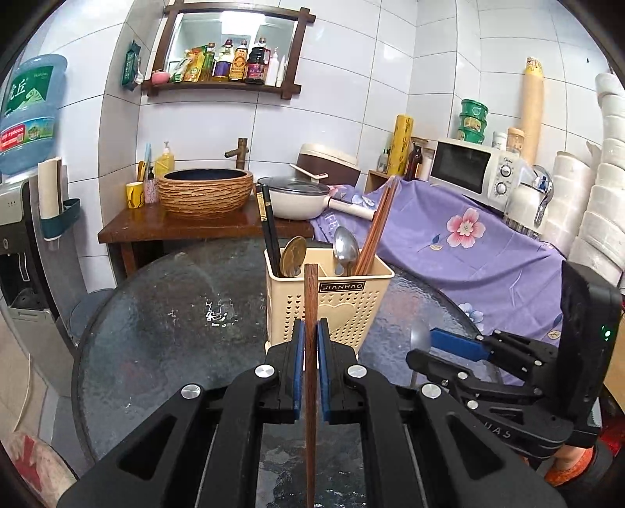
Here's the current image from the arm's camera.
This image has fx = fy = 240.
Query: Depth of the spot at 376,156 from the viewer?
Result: Approx. 131.1 centimetres.
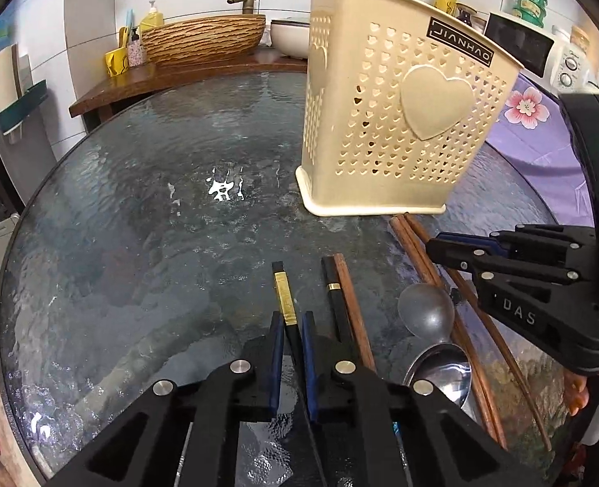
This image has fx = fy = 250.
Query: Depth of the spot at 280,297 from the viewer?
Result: Approx. 13.7 centimetres.
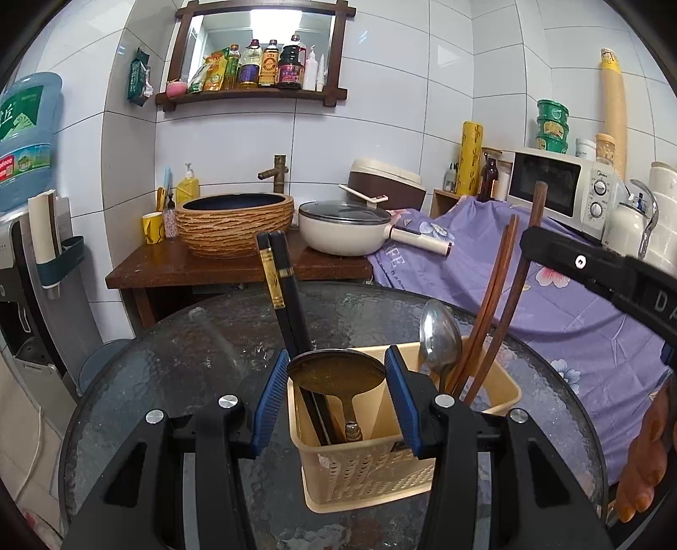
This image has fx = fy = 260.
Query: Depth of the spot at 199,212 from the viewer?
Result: Approx. 58.4 centimetres.
